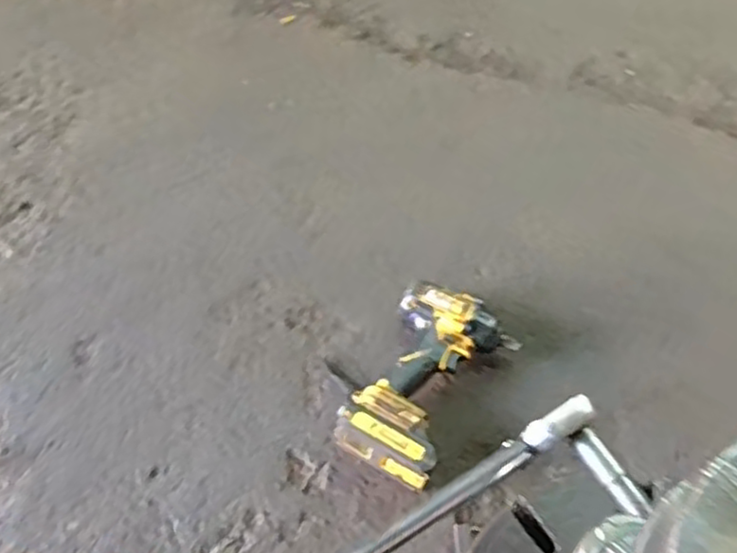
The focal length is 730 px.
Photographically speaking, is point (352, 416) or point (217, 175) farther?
point (217, 175)

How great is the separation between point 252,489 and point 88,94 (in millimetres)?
687

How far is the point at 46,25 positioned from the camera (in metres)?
1.233

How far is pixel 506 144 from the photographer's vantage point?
1.112 metres

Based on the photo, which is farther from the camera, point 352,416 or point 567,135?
point 567,135

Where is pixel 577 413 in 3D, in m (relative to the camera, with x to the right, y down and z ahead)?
(0.148, 0.097, 0.515)

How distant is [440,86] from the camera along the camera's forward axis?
3.869 feet

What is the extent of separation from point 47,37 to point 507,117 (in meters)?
0.772

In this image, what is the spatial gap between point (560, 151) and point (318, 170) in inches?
14.40

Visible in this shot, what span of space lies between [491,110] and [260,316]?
49.8cm

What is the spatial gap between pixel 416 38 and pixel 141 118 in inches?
18.90

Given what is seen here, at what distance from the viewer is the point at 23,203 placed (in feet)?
3.404

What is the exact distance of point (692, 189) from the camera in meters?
1.040

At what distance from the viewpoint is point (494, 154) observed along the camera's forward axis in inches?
43.49

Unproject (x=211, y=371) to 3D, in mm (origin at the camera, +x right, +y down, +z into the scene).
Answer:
(-195, 118, 905)

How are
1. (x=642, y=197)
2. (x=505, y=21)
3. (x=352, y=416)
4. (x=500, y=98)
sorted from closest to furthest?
1. (x=352, y=416)
2. (x=642, y=197)
3. (x=500, y=98)
4. (x=505, y=21)

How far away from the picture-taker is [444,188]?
3.512 ft

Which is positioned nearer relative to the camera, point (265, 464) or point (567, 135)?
point (265, 464)

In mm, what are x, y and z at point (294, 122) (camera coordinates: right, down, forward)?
(-114, -236, 1119)

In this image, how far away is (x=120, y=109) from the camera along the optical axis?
113.4cm

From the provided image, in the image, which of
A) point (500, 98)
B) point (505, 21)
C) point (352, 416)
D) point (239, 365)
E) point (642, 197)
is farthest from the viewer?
point (505, 21)

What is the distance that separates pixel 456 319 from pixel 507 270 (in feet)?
0.511

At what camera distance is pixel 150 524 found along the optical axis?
814 mm
